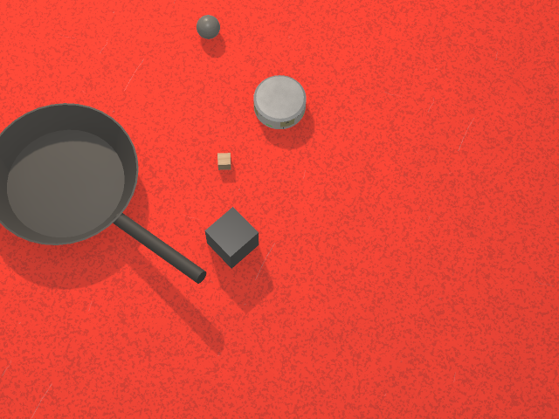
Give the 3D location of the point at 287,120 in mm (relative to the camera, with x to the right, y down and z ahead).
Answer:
(13, -143, 1564)

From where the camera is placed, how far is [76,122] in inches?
62.00

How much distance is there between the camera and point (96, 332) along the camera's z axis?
4.810 feet

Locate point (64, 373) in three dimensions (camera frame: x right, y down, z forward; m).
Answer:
(-0.318, 0.242, 1.443)

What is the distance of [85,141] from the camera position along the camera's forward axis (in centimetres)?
157.7

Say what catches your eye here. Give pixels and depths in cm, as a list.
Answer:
- ball [208, 26]: 161.9 cm
- block [224, 161]: 154.8 cm

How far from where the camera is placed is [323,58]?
1.643 metres

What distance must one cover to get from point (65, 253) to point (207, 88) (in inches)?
14.13

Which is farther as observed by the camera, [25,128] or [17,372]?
[25,128]

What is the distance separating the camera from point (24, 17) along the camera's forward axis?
166.5 centimetres

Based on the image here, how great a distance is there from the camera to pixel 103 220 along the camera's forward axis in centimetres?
152.7

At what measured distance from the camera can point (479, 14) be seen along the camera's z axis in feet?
5.504

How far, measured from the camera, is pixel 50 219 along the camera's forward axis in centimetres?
152.7

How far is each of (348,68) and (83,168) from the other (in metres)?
0.468

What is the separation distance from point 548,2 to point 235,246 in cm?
71.1

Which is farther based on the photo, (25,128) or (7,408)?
(25,128)

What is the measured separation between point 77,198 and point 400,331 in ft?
1.785
